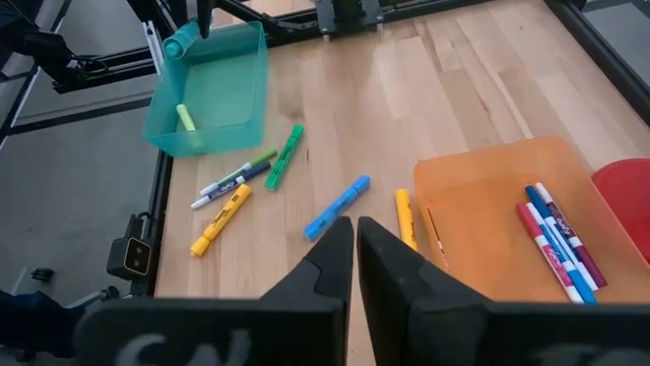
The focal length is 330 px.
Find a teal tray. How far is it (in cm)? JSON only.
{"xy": [215, 80], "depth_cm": 65.5}
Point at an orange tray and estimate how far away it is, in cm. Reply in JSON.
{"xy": [470, 183], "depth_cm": 44.9}
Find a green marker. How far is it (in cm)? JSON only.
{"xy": [276, 174], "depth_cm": 50.7}
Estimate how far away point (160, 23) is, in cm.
63.1
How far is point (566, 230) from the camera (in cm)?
39.2
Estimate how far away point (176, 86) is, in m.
0.632
